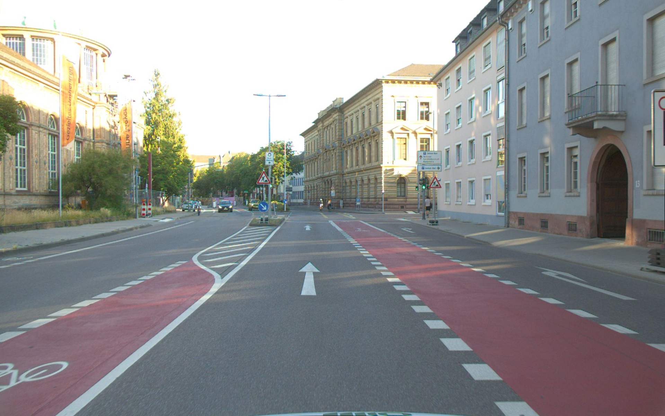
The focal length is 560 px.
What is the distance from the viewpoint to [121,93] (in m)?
46.7

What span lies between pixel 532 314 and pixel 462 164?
33635mm

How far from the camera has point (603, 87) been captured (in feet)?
68.3

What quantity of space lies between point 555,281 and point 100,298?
8196mm

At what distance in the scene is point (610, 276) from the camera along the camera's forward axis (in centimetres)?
1198

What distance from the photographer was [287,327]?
656 centimetres

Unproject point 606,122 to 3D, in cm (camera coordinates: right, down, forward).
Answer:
(925, -269, 1927)

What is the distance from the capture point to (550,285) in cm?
1028

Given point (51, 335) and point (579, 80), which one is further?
point (579, 80)

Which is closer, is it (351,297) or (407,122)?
(351,297)

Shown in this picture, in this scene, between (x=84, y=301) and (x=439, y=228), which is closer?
(x=84, y=301)

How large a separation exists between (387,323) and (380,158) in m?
67.7

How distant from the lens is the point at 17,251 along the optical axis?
58.5 feet

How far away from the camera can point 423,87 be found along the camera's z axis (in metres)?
73.2

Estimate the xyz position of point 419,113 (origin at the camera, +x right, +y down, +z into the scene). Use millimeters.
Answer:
(10718, -11355, 73142)

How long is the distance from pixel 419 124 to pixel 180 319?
2695 inches

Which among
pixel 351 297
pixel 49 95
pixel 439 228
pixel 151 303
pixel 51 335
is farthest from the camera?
pixel 49 95

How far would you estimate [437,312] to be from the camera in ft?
25.1

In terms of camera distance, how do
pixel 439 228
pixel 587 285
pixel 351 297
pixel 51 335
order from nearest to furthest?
pixel 51 335 < pixel 351 297 < pixel 587 285 < pixel 439 228

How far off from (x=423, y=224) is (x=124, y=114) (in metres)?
27.6

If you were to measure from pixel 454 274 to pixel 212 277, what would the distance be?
4.85 meters

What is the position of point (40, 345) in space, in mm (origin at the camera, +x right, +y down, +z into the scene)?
(-3081, 1391, 5782)

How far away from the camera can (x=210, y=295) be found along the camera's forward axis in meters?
8.70
